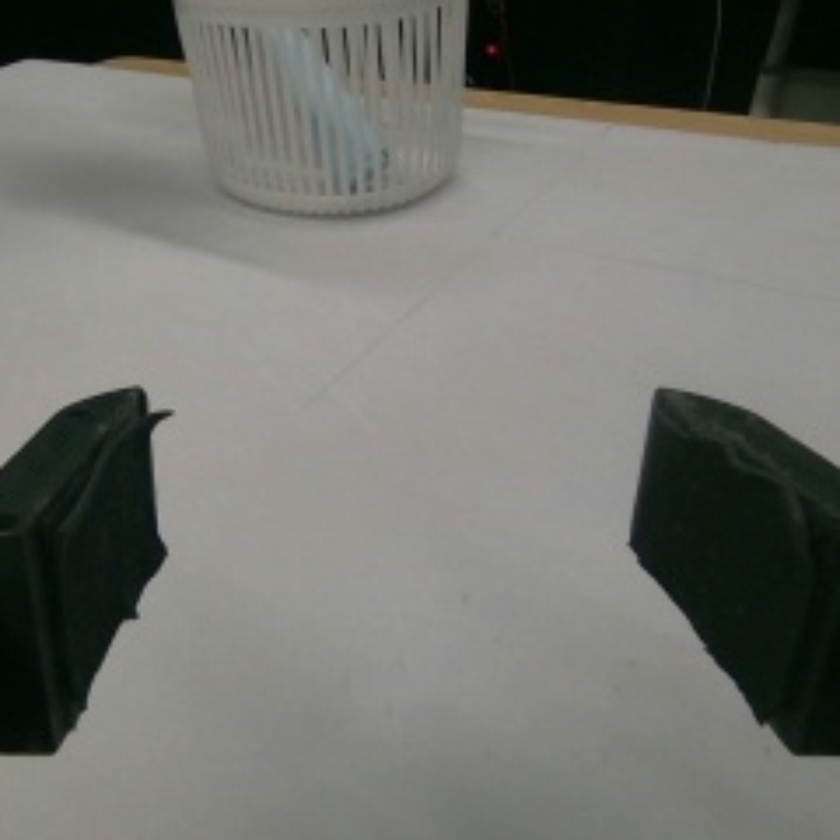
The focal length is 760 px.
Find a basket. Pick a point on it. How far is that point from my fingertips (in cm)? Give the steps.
Where the fingertips would meet: at (395, 464), depth: about 11.2 cm
Basket: at (327, 78), depth: about 29.8 cm
Ahead = object depth - fingertip depth = 29.8 - 11.2 = 18.6 cm
Right of the fingertips: about -1.2 cm
Down from the fingertips: about -14.0 cm
Straight-line distance = sqrt(ahead^2 + right^2 + down^2) = sqrt(18.6^2 + (-1.2)^2 + (-14.0)^2) = 23.3 cm
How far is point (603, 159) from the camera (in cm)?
37.4
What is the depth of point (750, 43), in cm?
138.2
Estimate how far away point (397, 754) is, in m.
0.15
